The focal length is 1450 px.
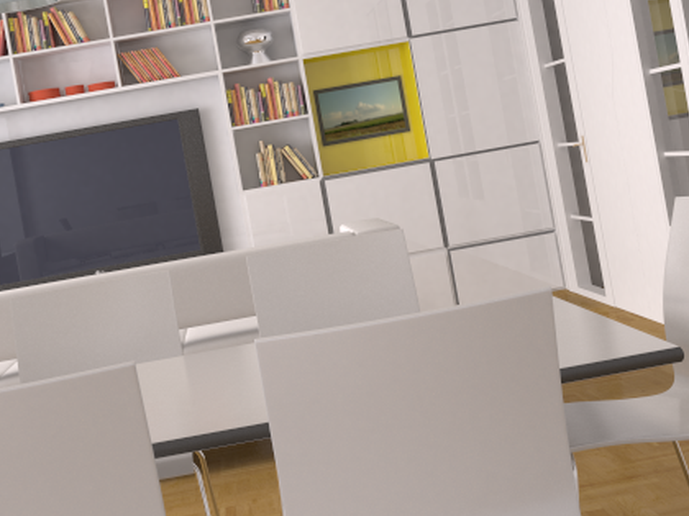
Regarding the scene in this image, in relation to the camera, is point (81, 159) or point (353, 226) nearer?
point (353, 226)

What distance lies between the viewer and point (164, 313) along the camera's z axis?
14.0 feet

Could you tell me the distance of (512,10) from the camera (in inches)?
380

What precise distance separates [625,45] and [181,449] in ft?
16.9

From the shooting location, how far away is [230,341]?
19.1ft

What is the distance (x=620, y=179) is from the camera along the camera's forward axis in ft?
26.0

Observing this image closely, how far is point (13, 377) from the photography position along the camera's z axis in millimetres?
5772

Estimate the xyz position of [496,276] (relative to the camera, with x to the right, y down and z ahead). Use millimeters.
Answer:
(1007, 115, 9744)

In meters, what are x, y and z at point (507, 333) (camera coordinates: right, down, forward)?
(0.25, 0.12, 2.30)

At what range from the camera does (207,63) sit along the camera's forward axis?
32.1 ft

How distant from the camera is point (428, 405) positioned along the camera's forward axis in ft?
7.60

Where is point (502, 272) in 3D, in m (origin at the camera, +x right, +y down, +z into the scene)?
(1.05, 0.09, 9.75)

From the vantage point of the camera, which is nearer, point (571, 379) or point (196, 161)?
point (571, 379)

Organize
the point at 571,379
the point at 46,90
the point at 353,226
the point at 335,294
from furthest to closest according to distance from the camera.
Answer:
the point at 46,90
the point at 353,226
the point at 335,294
the point at 571,379

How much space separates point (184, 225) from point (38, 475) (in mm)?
7543

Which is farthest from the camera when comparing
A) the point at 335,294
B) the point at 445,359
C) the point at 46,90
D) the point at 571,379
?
the point at 46,90

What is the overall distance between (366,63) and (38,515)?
781cm

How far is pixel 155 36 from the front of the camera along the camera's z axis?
9701mm

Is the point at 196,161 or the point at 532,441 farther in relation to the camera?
the point at 196,161

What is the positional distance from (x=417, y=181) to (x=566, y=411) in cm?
622

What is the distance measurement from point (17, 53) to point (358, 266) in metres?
5.76

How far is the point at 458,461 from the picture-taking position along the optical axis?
2.36 meters

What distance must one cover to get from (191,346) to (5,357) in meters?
0.73
